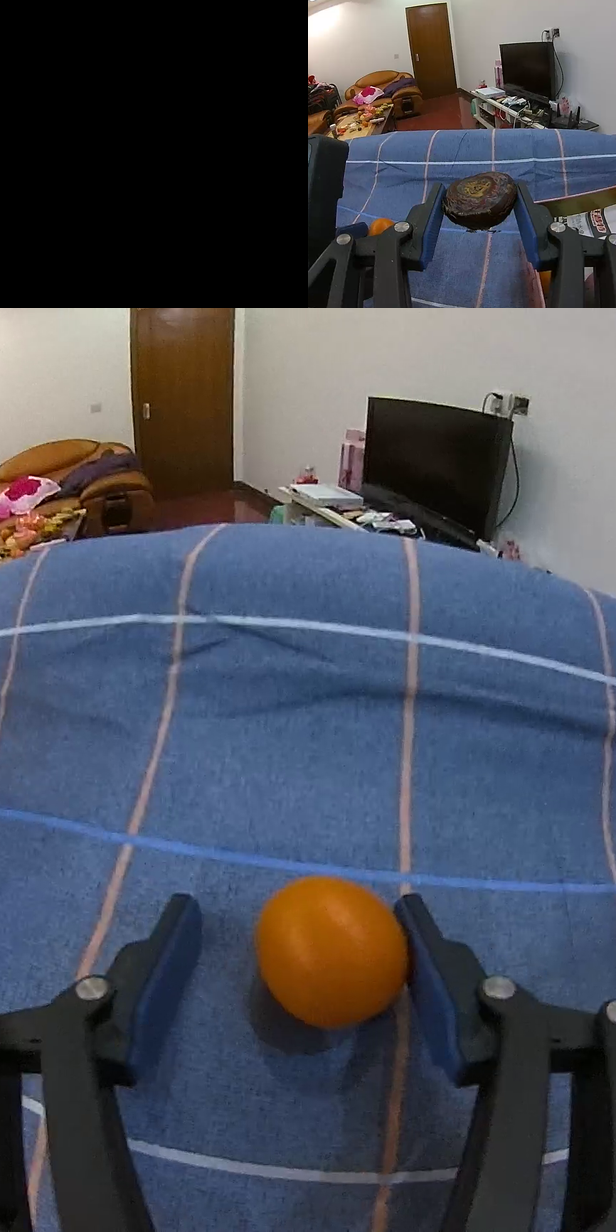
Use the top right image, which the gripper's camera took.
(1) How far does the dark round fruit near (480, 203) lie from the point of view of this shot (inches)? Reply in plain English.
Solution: Measured from the camera, the dark round fruit near (480, 203) is 3.7 inches away.
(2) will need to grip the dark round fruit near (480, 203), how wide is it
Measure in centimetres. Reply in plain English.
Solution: To grasp the dark round fruit near (480, 203), the gripper must open about 3.9 centimetres.
